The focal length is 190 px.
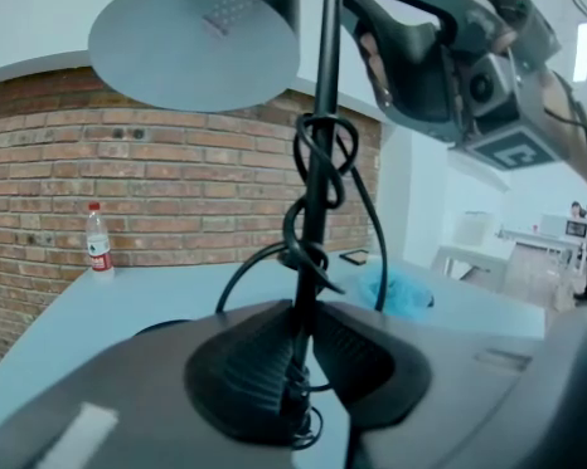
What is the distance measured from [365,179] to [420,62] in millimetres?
877

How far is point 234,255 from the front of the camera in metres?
0.685

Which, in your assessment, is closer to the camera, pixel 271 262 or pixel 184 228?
pixel 184 228

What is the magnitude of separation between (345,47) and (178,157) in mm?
770

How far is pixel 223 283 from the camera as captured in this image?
541mm

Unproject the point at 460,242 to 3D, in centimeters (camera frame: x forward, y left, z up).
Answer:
(103.4, -111.0, -7.9)

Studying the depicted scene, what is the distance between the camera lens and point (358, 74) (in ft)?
1.922

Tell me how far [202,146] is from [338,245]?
702 millimetres

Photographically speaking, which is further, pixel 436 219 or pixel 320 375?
pixel 436 219

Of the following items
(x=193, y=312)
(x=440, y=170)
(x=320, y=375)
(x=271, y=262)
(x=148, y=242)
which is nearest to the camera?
(x=320, y=375)

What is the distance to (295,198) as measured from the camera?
0.735 m

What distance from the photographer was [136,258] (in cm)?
53.9

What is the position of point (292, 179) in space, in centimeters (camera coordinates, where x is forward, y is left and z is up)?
(71.4, 0.3, 21.5)

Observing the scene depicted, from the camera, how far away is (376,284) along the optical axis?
482mm

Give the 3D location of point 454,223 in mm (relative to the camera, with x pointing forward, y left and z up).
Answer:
(1056, -1079, 50)

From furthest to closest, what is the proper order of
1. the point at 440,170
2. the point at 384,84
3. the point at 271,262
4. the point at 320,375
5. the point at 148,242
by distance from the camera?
the point at 440,170 → the point at 271,262 → the point at 148,242 → the point at 320,375 → the point at 384,84

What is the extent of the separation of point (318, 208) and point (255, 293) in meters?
0.465

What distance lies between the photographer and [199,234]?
0.616 m

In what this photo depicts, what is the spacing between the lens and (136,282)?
0.463 meters

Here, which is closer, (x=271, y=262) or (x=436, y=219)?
(x=271, y=262)

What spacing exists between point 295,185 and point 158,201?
0.493m

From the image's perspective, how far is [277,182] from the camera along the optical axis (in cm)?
69.2

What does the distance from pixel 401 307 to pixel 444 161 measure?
0.963 meters
